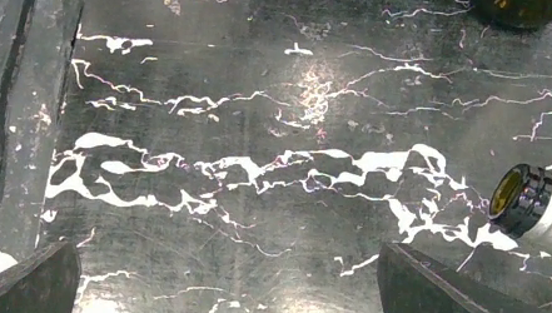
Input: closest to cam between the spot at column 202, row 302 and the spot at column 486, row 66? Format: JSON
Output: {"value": "spot at column 202, row 302"}
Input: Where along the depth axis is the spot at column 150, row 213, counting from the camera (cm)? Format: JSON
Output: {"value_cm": 28.0}
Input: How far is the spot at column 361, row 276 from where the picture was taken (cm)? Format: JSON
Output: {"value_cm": 27.9}
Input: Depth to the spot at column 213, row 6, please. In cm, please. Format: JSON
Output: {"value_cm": 33.6}
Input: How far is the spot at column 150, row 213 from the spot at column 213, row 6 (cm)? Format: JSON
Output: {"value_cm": 13.7}
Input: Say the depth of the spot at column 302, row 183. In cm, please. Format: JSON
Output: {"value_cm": 29.6}
